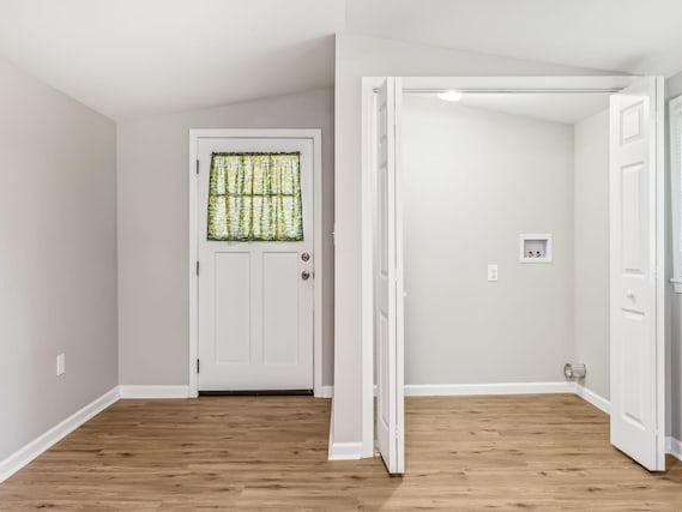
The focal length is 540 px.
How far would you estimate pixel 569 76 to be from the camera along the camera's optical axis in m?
2.96

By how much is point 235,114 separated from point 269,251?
1.10 m

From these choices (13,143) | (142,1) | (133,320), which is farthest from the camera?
(133,320)

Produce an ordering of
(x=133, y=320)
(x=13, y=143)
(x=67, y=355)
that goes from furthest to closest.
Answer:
(x=133, y=320) > (x=67, y=355) > (x=13, y=143)

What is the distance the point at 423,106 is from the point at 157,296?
2.56 meters

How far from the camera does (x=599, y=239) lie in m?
3.89

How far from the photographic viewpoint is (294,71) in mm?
3610

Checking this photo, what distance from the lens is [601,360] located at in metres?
3.87

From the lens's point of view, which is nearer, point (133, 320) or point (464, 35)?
point (464, 35)

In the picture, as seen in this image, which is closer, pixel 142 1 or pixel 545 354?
pixel 142 1

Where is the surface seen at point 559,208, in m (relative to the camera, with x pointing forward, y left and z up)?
(4.27, -1.75, 0.39)

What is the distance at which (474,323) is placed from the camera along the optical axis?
14.0 feet

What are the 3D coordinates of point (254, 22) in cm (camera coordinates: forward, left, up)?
(277, 44, 120)

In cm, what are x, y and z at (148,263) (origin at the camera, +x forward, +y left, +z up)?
(418, 149, -6)

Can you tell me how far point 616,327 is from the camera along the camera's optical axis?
3.01m

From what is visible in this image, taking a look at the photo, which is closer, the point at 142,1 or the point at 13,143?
the point at 142,1

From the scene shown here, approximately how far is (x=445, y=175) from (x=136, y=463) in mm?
2939

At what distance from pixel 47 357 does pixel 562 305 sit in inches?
144

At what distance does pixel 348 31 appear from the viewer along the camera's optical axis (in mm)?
2953

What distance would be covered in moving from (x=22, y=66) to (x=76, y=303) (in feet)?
4.76

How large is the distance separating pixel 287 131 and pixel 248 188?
541mm

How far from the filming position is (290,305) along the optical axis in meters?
4.21

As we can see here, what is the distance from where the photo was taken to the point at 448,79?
2942 millimetres
